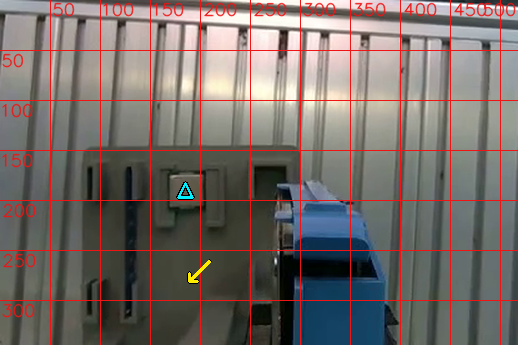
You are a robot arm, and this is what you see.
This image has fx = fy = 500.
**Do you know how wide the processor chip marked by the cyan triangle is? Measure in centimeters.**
I'd put it at 3.2 centimetres.

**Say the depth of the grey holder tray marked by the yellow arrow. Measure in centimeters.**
I'd estimate 46.8 centimetres.

